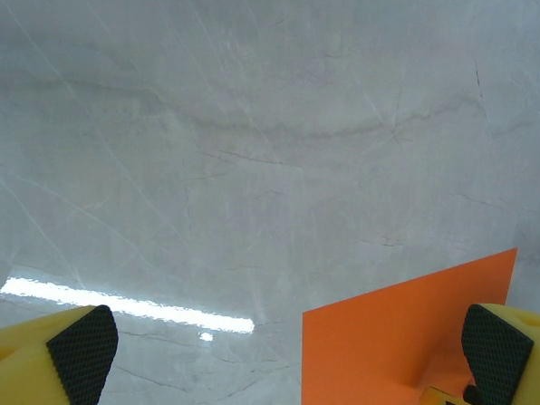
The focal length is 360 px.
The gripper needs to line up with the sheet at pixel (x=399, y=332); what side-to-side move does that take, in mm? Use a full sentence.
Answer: With respect to the gripper tips, the lateral displacement of the sheet at pixel (x=399, y=332) is 82 mm right.
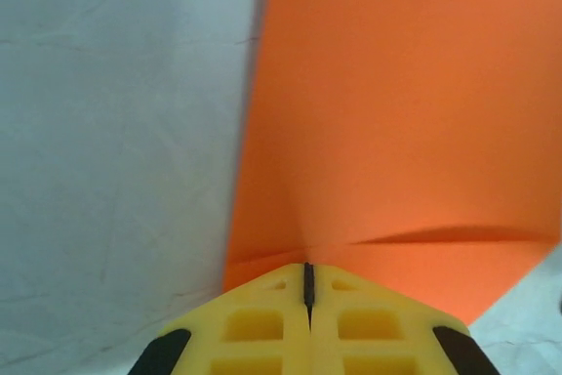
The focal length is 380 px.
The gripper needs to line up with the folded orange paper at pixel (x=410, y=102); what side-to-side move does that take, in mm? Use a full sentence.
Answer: With respect to the gripper tips, the lateral displacement of the folded orange paper at pixel (x=410, y=102) is 26 mm right.
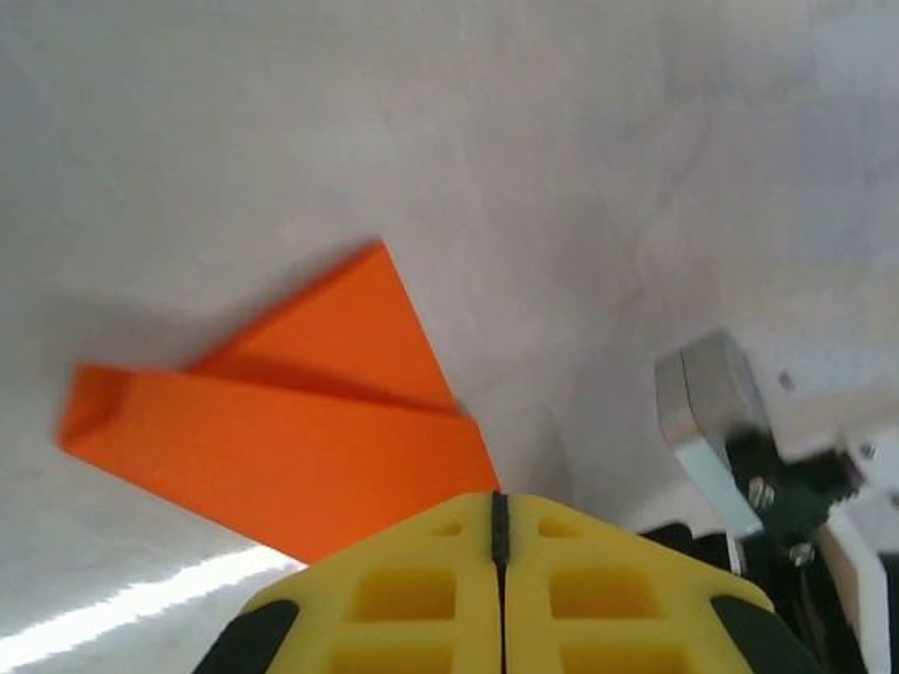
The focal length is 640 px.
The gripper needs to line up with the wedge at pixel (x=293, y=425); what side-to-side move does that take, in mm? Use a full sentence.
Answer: With respect to the gripper tips, the lateral displacement of the wedge at pixel (x=293, y=425) is 46 mm left.
